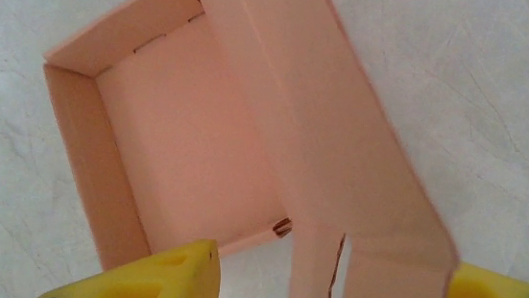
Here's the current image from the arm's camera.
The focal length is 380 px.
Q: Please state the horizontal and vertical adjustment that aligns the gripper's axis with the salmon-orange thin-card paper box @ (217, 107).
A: Left: 4.6 centimeters / down: 2.8 centimeters.
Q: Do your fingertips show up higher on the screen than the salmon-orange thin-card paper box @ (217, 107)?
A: No.
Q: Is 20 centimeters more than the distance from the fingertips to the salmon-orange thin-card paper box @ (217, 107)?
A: Yes.
